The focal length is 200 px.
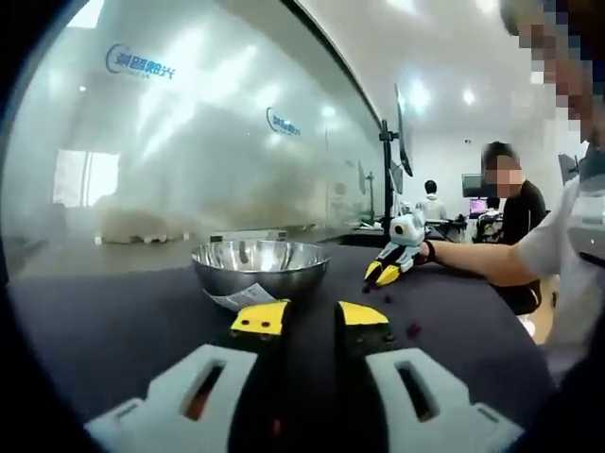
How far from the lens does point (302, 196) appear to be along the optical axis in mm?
1027

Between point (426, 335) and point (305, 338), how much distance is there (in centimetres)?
15.1

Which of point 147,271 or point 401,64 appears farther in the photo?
point 401,64

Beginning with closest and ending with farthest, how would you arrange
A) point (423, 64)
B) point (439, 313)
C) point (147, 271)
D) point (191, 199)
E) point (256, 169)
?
point (439, 313) → point (147, 271) → point (191, 199) → point (256, 169) → point (423, 64)

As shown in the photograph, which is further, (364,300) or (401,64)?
(401,64)

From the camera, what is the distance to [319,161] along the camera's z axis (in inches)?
45.89

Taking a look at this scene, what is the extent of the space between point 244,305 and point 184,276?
271 millimetres

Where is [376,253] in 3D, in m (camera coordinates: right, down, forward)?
(0.258, 0.135, 0.717)

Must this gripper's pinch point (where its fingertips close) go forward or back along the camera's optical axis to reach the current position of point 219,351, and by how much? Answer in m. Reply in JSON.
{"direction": "back", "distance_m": 0.069}

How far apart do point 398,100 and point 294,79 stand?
550mm

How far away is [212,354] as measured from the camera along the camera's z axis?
0.05 metres

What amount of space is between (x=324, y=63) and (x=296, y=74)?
1.710 feet

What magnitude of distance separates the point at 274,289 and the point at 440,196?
4.01m

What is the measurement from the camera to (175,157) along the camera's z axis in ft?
1.44

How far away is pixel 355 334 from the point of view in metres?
0.07

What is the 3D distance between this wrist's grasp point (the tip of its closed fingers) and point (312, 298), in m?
0.22

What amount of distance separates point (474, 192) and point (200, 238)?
349.4cm

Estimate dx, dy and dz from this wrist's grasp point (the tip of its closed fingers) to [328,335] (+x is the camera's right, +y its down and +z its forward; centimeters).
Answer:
(2.7, 9.3, 8.8)

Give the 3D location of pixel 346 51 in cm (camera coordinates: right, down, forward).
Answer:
(37.1, -162.3, 142.0)

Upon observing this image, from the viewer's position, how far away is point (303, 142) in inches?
39.49

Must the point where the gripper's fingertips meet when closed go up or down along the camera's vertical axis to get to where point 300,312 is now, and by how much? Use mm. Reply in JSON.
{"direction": "down", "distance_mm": 91}

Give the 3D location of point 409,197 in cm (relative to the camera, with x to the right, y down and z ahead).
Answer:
(203.1, -40.1, 363.2)

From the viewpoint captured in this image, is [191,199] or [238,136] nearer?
[191,199]

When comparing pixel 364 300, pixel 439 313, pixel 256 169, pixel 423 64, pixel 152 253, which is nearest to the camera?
pixel 439 313

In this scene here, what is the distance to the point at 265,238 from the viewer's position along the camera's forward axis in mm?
801

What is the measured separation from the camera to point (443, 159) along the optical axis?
3173 millimetres

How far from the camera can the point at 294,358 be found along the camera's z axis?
166 mm
